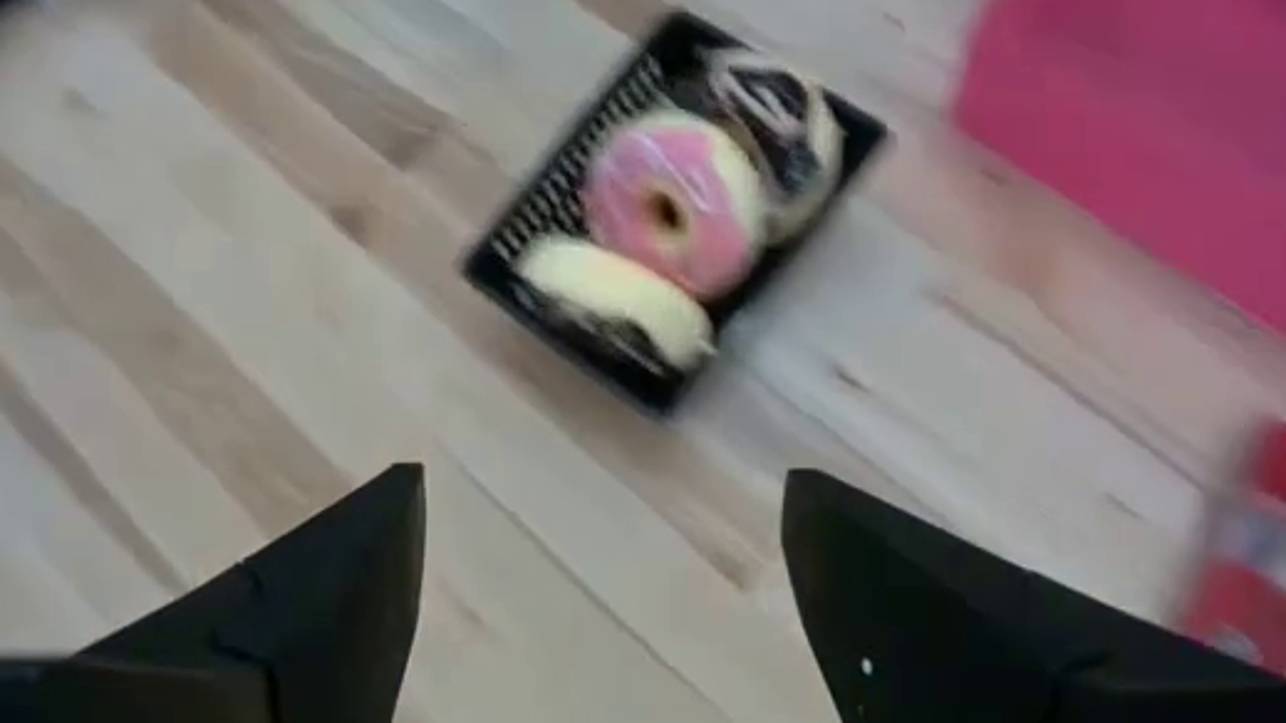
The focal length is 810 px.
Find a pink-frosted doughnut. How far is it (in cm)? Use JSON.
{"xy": [675, 206], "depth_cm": 34.7}
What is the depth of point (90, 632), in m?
0.39
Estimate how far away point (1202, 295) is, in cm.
34.5
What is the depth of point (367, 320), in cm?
40.8
